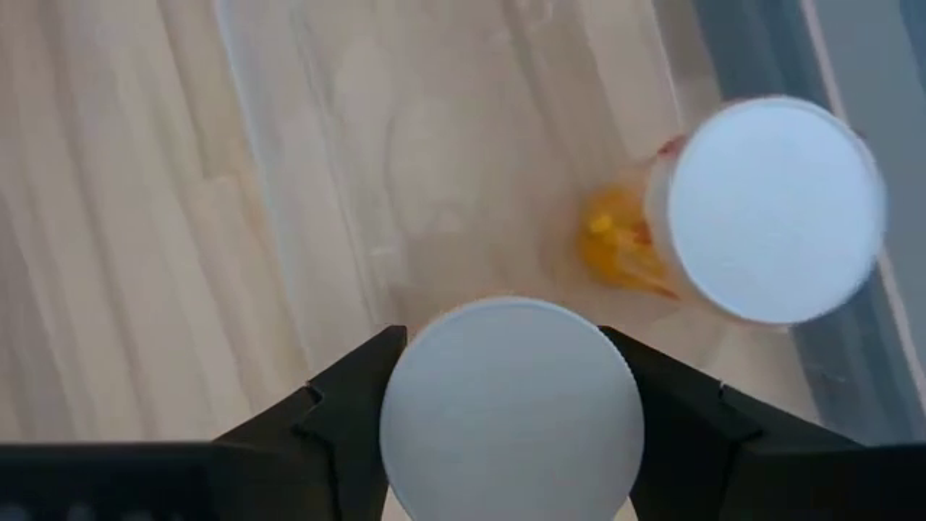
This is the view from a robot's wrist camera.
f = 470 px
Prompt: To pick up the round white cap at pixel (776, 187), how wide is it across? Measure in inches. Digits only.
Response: 1.7

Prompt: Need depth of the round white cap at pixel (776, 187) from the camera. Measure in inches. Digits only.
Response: 3.6

